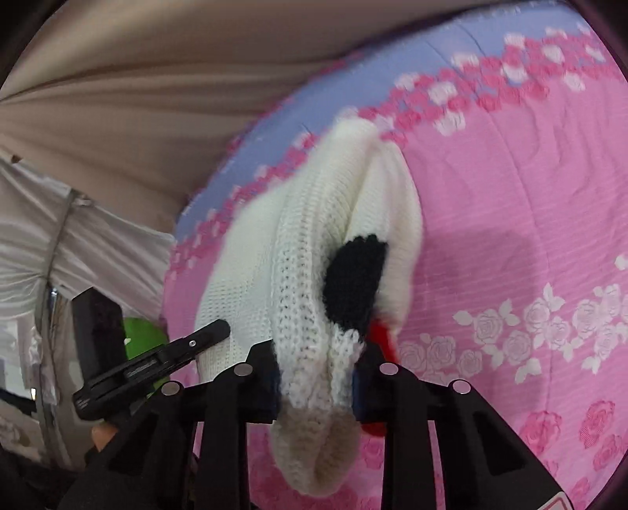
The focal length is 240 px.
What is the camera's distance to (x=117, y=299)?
565 mm

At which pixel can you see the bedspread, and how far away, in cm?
(510, 216), 13.6 cm

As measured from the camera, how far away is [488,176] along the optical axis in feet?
0.501

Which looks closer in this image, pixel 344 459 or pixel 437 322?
pixel 344 459

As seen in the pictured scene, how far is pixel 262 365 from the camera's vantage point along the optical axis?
3.33 inches

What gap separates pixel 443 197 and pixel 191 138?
2.287 feet

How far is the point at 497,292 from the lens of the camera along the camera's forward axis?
0.134 meters

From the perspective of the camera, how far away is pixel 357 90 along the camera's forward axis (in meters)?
0.289

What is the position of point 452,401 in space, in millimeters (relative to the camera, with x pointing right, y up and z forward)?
(45, -44, 61)

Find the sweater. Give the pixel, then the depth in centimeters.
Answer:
(314, 235), 10.8 centimeters

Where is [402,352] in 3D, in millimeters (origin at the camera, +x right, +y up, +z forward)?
(66, -66, 169)

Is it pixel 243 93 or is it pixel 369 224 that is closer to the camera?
pixel 369 224

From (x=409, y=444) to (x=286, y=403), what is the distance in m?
0.049

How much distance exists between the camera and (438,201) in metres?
0.183

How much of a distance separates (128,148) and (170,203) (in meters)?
0.284

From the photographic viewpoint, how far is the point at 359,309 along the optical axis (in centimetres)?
9.4

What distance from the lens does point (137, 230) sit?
2.131 feet

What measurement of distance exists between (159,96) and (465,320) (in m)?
0.720
